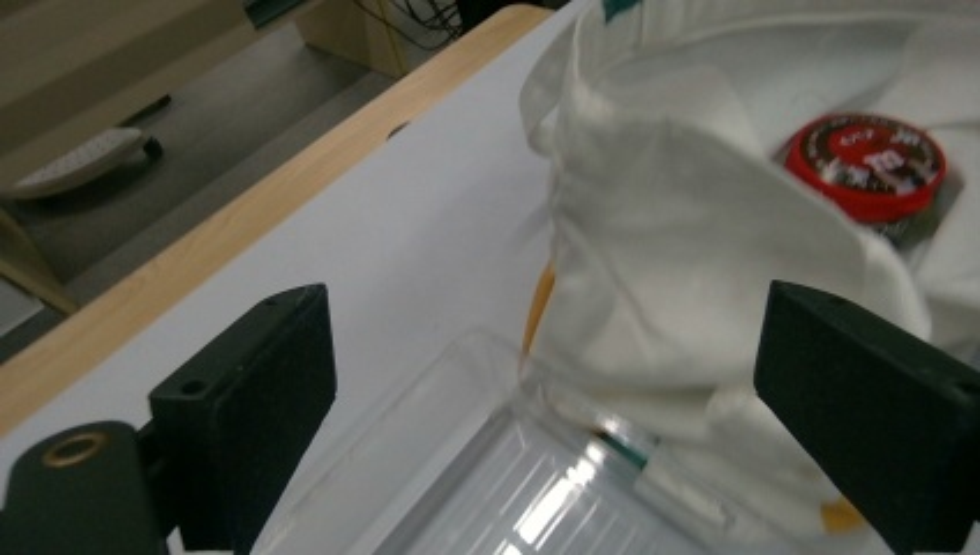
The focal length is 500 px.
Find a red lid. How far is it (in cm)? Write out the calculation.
Position in the image: (867, 163)
Edge pixels: (815, 121), (930, 206)
Size in pixels = sqrt((930 - 815)**2 + (206 - 121)**2) = 143 px
Real size ~ 6.6 cm
Distance = focal length * real size / size in pixels = 500 * 6.6 / 143 = 23.1 cm
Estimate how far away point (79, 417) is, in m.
0.319
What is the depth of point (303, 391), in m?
0.082
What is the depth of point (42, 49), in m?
1.034
